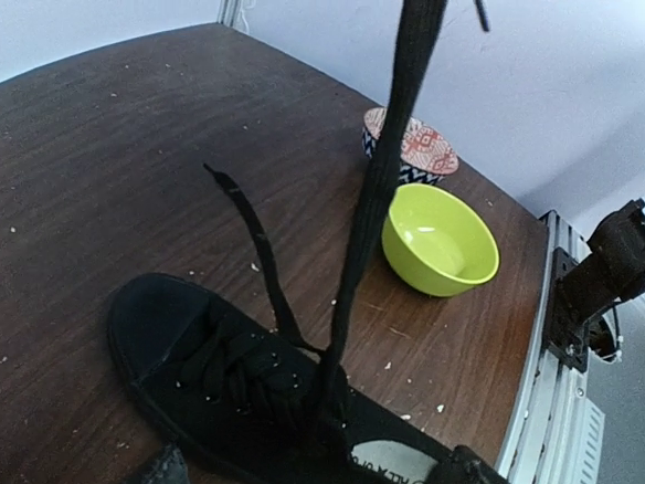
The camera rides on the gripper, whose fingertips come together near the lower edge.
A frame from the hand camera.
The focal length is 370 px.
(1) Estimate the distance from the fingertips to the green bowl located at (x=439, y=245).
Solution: 29.8 cm
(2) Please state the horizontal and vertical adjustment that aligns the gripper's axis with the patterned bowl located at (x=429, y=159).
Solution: right: 13.6 cm, then up: 4.3 cm
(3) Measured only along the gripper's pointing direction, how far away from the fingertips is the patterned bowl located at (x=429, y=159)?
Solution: 38.0 cm
